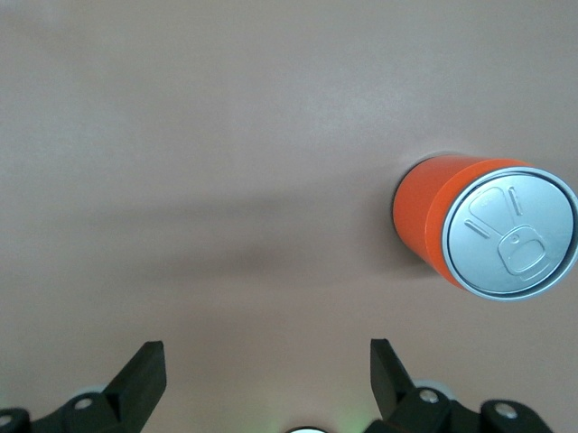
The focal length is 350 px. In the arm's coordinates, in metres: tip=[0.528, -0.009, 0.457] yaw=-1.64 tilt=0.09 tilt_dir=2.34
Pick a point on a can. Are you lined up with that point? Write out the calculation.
Can: pixel (490, 221)
Spot straight below the gripper: (298, 203)
Gap right in the picture ≈ 0.230 m
Gap up in the picture ≈ 0.007 m, after correcting for the viewing angle (in raw pixels, the point is below the landing spot)
Picture right, in the arm's axes = (cos(yaw), sin(yaw)) = (cos(-1.64), sin(-1.64)) = (-0.069, -0.998)
Picture up, in the arm's axes = (-sin(yaw), cos(yaw)) = (0.998, -0.069)
Move = gap right · picture right + gap up · picture up = 0.230 · (-0.069, -0.998) + 0.007 · (0.998, -0.069) = (-0.009, -0.230) m
Target = tip + move = (0.528, -0.009) + (-0.009, -0.230) = (0.519, -0.239) m
Distance to move = √((-0.009)² + (-0.230)²) = 0.230 m
Lined up (within 0.02 m)? 0.230 ≥ 0.02, so no
